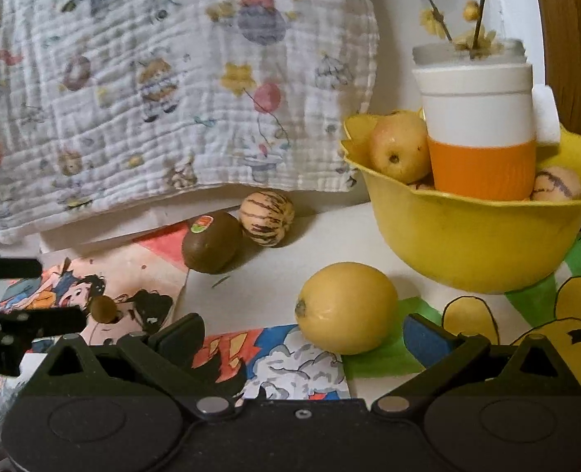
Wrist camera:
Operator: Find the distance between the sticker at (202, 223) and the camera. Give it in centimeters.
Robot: Estimated at 27.0 centimeters.
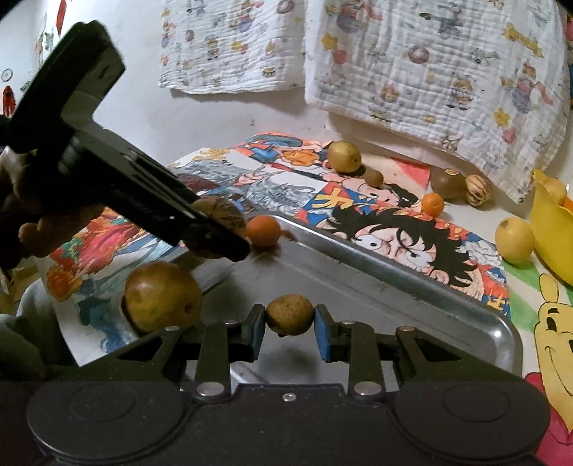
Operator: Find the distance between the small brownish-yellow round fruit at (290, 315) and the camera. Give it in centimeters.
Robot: Estimated at 13.2 centimeters.
